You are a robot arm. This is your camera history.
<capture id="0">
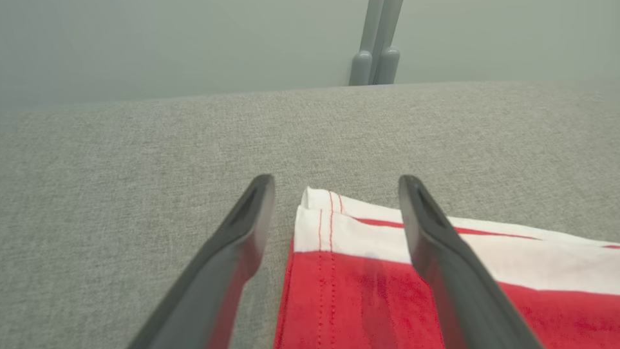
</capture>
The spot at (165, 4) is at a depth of 0.432 meters.
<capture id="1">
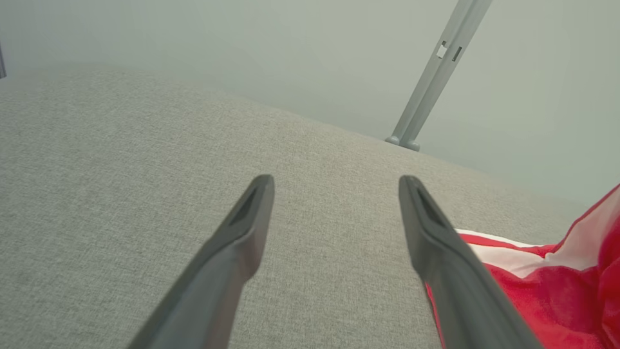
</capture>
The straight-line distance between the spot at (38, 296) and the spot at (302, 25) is 0.628 meters.
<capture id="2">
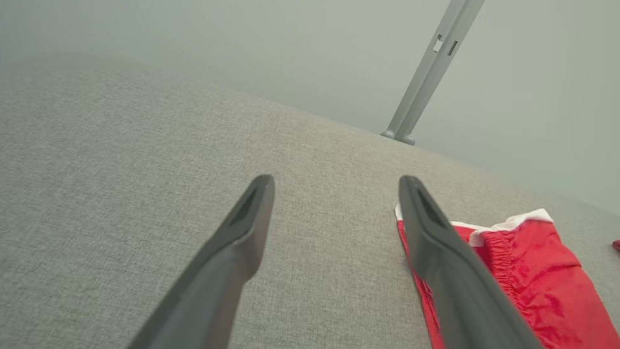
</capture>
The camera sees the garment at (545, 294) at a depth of 0.225 meters.
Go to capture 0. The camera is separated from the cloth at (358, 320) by 0.119 meters.
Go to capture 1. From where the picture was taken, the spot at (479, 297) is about 0.065 meters away.
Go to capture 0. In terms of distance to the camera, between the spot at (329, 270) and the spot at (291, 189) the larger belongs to the spot at (291, 189).
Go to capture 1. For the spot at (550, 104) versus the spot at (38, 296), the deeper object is the spot at (550, 104).
